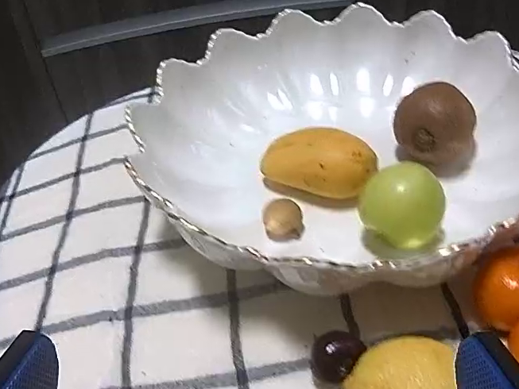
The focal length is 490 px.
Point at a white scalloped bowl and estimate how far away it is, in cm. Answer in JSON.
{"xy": [215, 113], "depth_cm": 37.5}
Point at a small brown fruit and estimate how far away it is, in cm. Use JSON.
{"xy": [282, 213], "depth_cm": 28.8}
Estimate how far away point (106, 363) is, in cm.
24.7
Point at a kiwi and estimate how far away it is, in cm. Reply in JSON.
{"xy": [436, 117], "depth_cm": 29.7}
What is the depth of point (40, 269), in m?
0.308
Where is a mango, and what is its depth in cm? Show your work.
Location: (317, 160)
Edges: (310, 194), (330, 127)
Size in the image = √((330 − 310)² + (194 − 127)²) = 70 px
True size ≈ 4.5 cm
Distance from the camera = focal length × true size ÷ size in the image = 490 × 4.5 ÷ 70 = 31.5 cm
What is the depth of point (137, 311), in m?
0.274
